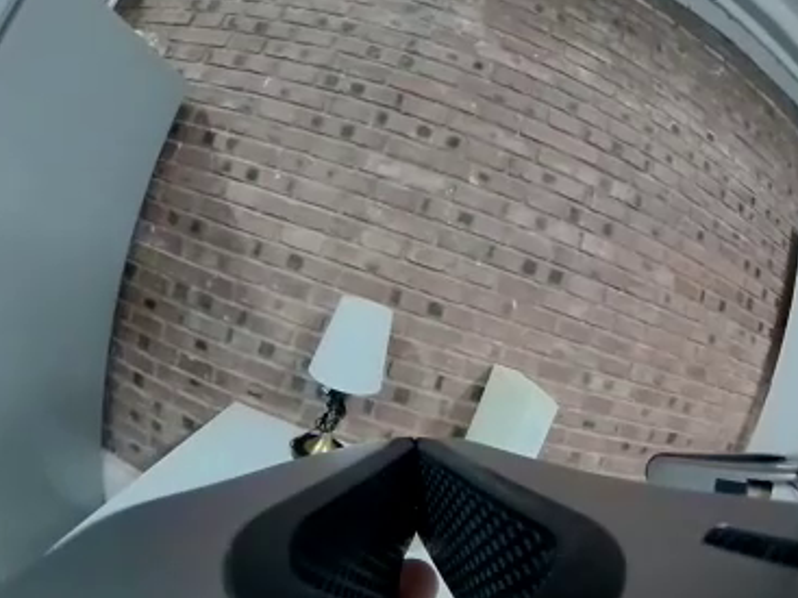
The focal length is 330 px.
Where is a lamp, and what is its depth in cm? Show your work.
Position in the image: (346, 366)
Edges: (310, 372), (378, 388)
Apparent span = √((378 − 310)² + (388 − 372)²) = 70 px
True span ≈ 14.1 cm
Depth = focal length × true span ÷ apparent span = 330 × 14.1 ÷ 70 = 66.5 cm
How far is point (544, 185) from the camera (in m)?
0.828
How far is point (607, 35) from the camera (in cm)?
84.1
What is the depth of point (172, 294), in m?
0.757
